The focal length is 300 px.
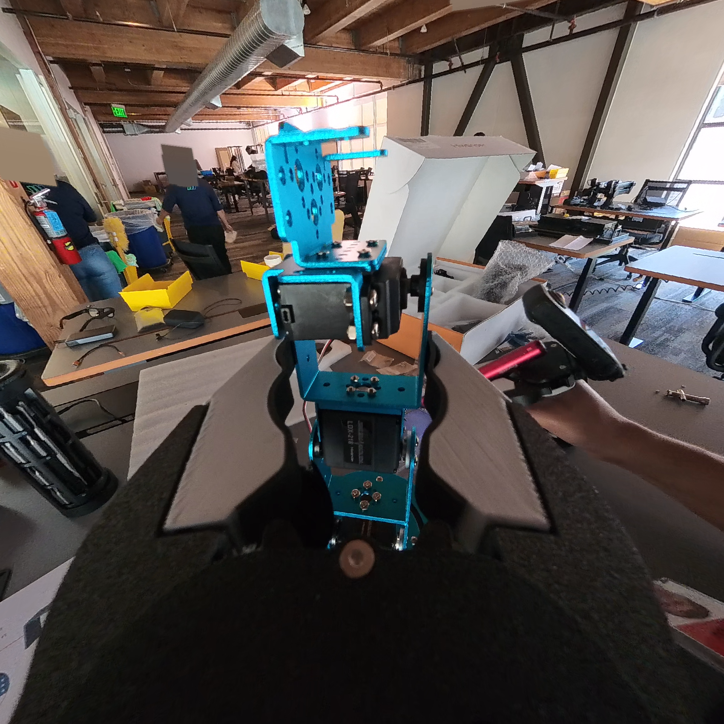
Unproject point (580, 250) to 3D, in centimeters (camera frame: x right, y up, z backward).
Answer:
(156.4, 79.6, -217.8)

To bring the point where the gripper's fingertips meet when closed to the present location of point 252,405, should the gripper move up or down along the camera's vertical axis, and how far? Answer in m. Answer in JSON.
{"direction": "down", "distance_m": 0.027}

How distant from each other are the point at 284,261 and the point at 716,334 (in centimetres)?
241.1

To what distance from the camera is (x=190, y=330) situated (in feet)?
4.214

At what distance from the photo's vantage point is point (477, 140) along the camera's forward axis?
541 millimetres

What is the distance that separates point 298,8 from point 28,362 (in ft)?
14.591

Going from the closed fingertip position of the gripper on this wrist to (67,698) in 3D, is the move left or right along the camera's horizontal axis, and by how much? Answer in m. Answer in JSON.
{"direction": "left", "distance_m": 0.039}

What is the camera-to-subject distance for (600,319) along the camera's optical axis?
9.469 feet

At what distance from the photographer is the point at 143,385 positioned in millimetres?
538

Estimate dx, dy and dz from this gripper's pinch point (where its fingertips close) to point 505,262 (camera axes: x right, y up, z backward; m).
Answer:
(0.311, 0.200, -0.503)

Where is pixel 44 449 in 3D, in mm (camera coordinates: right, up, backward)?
(-315, -87, -302)

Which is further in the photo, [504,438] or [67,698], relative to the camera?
[504,438]

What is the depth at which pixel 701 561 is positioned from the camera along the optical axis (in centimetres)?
28.6

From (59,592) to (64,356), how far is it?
1539 millimetres

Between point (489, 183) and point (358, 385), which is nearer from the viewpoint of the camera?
point (358, 385)

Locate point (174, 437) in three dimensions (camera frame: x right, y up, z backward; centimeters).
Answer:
(-4.9, -2.0, -7.9)

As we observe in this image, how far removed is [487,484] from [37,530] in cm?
49.4

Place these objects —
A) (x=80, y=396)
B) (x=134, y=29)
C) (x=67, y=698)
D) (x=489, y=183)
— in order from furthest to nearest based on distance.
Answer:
(x=134, y=29)
(x=489, y=183)
(x=80, y=396)
(x=67, y=698)

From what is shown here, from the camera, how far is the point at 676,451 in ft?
0.935

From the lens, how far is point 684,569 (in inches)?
11.07

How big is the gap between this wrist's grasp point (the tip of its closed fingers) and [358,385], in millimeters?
27

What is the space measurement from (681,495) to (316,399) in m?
0.367

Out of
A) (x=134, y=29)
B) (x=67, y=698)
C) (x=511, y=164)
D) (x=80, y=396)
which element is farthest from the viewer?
(x=134, y=29)

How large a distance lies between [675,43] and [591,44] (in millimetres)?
1077

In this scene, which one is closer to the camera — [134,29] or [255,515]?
[255,515]

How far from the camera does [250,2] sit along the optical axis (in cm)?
473.8

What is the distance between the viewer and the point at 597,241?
2383 millimetres
